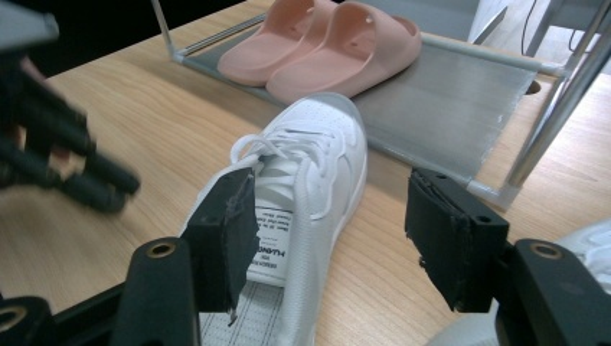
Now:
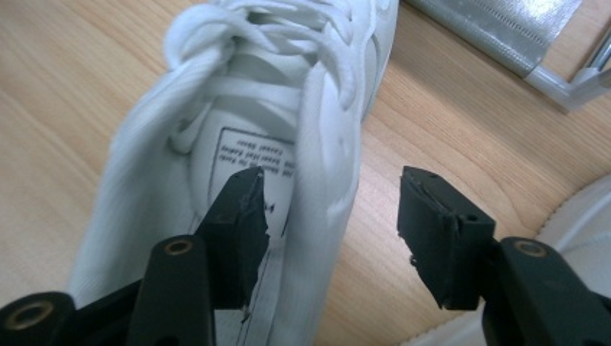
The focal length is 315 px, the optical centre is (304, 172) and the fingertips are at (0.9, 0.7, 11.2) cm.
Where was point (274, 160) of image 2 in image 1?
[285, 223]
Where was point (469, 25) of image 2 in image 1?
[419, 159]
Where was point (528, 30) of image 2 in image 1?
[460, 161]
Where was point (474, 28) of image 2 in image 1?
[423, 161]
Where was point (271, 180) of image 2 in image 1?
[283, 235]
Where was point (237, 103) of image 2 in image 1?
[264, 192]
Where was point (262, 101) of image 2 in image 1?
[279, 187]
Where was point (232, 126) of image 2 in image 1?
[260, 205]
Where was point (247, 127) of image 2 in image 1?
[269, 205]
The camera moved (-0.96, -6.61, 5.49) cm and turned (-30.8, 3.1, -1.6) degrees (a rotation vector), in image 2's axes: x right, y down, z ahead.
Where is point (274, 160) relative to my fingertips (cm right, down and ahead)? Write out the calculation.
In image 1: (285, 223)
Lens distortion: small
With the camera's turn undone = (285, 223) rotated by (30.8, -3.1, 1.6) degrees = (267, 46)
Parallax in y = 46 - 160 = -114 px
Pixels from centre = 46 - 172 = -126 px
Depth = (focal length × move down - pixels from centre × move ahead) / parallax = (315 × (-6.61) - (-126) × 5.49) / (-114) = (-2082.15 - (-691.74)) / (-114) = -1390.41 / (-114) = 12.2 cm
Right of the camera = (x - centre x) × depth / focal length = (274 - 304) × 12.2 / 315 = -1.2 cm
Down from the camera = (y - centre y) × depth / focal length = (160 - 172) × 12.2 / 315 = -0.5 cm
From the fingertips = (right, down, depth) - fingertips = (-1.2, -0.5, 12.2) - (0.9, 0.7, 11.2) = (-2.1, -1.2, 1.0) cm
Between the fingers? maybe
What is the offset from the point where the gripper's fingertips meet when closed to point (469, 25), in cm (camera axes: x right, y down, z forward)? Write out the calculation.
In image 1: (419, 159)
Lens distortion: small
With the camera's turn undone = (419, 159) rotated by (30.8, -3.1, 1.6) degrees = (422, -27)
Parallax in y = -27 - 25 = -52 px
Pixels from centre = -27 - 172 = -199 px
Depth = (focal length × move down - pixels from centre × move ahead) / parallax = (315 × (-6.61) - (-199) × 5.49) / (-52) = (-2082.15 - (-1092.51)) / (-52) = -989.64 / (-52) = 19.0 cm
Right of the camera = (x - centre x) × depth / focal length = (469 - 304) × 19.0 / 315 = 10.0 cm
Down from the camera = (y - centre y) × depth / focal length = (25 - 172) × 19.0 / 315 = -8.9 cm
From the fingertips = (right, down, depth) - fingertips = (10.0, -8.9, 19.0) - (0.9, 0.7, 11.2) = (9.1, -9.6, 7.8) cm
Between the fingers? no
